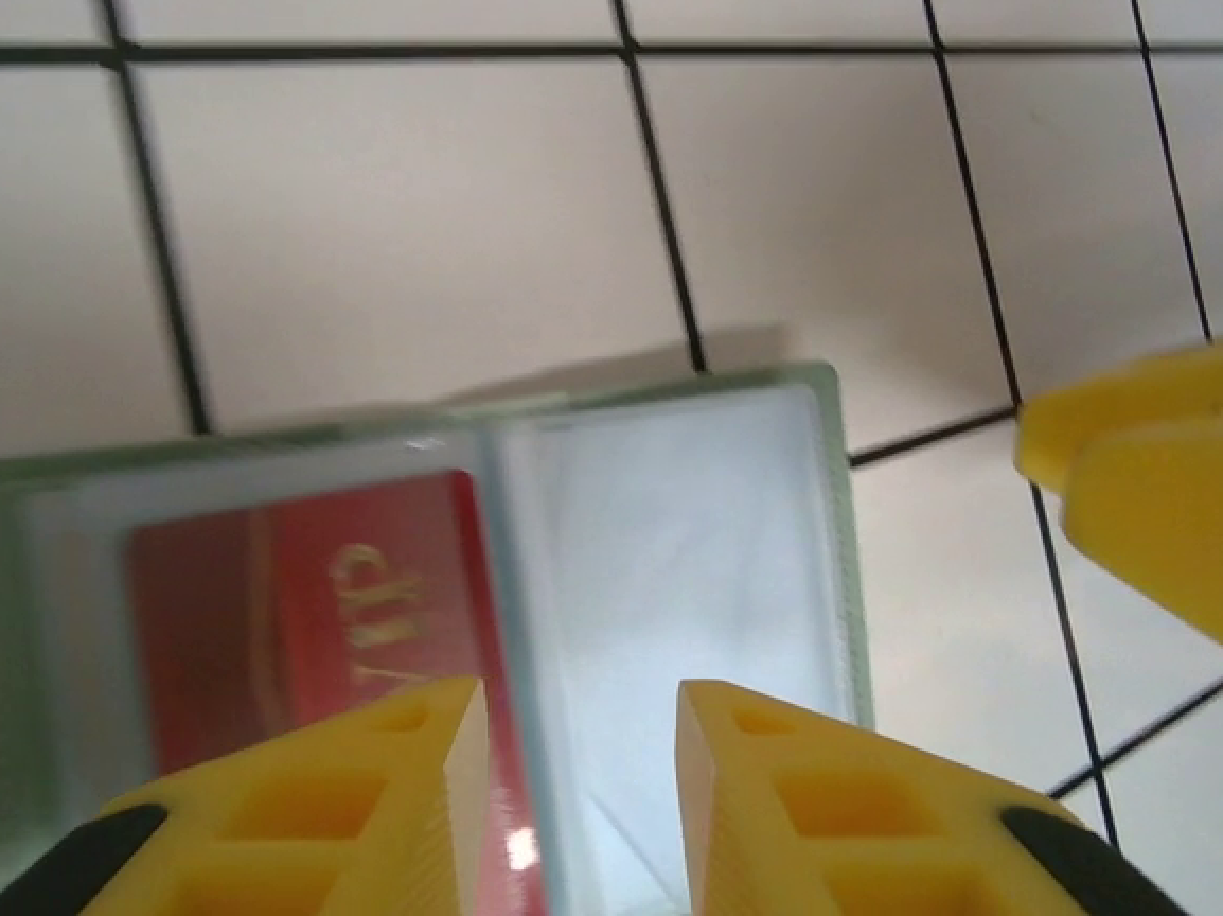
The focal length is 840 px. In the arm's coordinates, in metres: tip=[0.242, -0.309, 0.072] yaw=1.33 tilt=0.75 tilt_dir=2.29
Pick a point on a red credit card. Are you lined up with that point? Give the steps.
Red credit card: pixel (285, 613)
Going straight down, the gripper lands at: (441, 656)
Error right in the picture ≈ -0.024 m
Error up in the picture ≈ 0.007 m
Picture right, in the arm's axes = (cos(yaw), sin(yaw)) = (cos(1.33), sin(1.33)) = (0.238, 0.971)
Picture up, in the arm's axes = (-sin(yaw), cos(yaw)) = (-0.971, 0.238)
Move = error right × picture right + error up × picture up = -0.024 × (0.238, 0.971) + 0.007 × (-0.971, 0.238) = (-0.013, -0.022) m
New position = tip + move = (0.242, -0.309) + (-0.013, -0.022) = (0.229, -0.331) m
Length of the move = √((-0.013)² + (-0.022)²) = 0.026 m
Lined up (within 0.02 m)? 0.026 ≥ 0.02, so no
